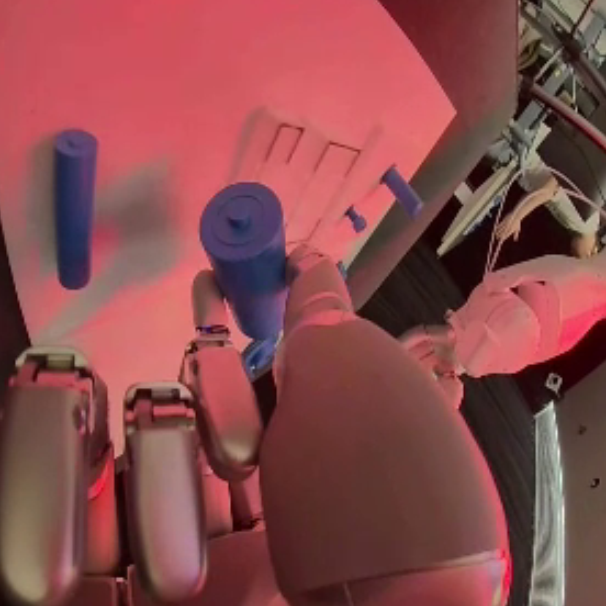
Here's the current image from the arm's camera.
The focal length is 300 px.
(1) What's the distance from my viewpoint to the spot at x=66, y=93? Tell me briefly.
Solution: Roughly 0.066 meters from the viewpoint.
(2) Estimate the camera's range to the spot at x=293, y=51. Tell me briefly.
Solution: Approximately 0.122 meters.
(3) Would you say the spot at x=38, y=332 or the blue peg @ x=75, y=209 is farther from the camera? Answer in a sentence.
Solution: It would be the spot at x=38, y=332.
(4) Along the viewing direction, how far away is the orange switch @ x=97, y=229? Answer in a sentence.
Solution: The camera can't see the orange switch from here.
